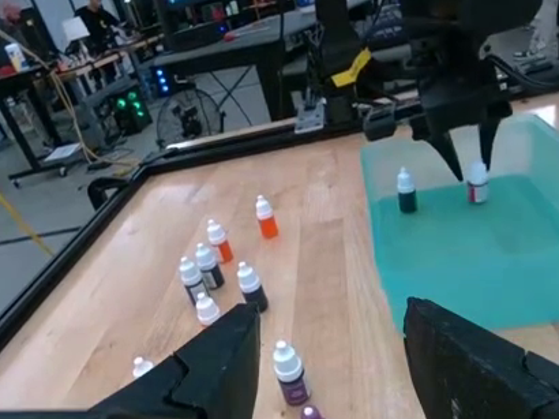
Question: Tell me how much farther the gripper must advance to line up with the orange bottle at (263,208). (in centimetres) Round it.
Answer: Around 38 centimetres.

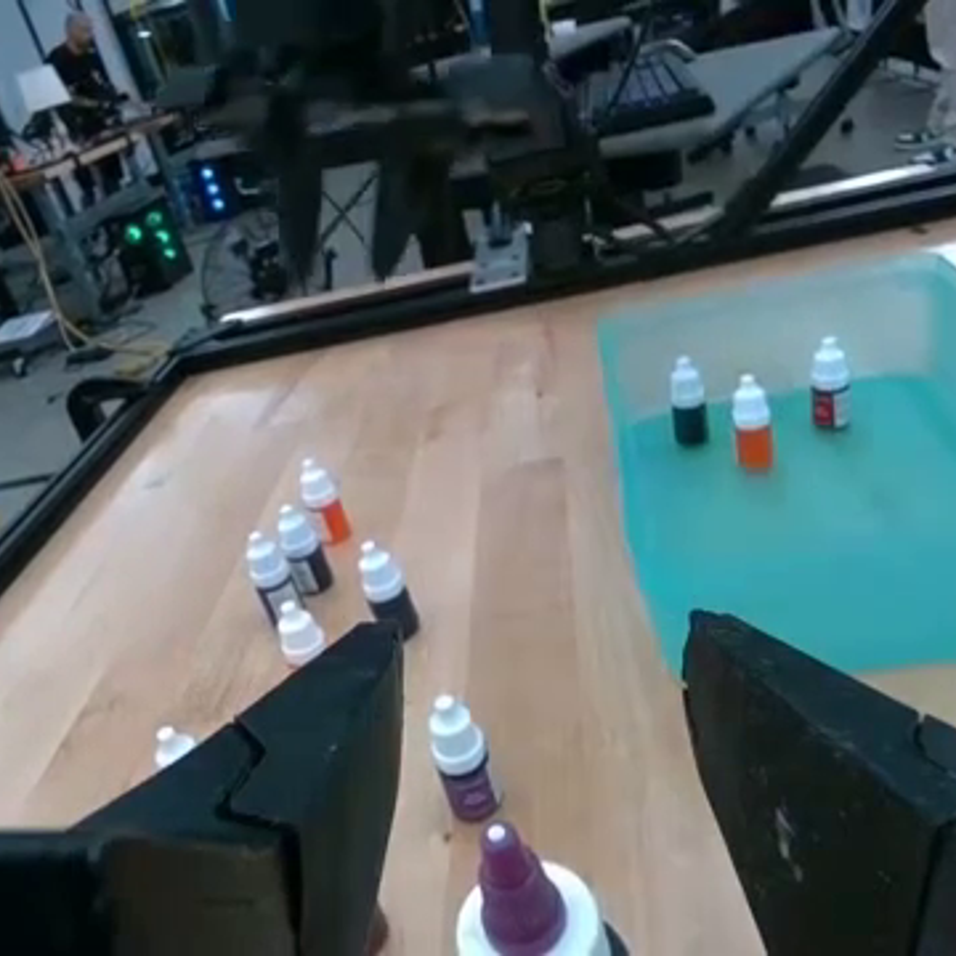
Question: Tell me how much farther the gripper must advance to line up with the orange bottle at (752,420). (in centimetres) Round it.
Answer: Around 31 centimetres.

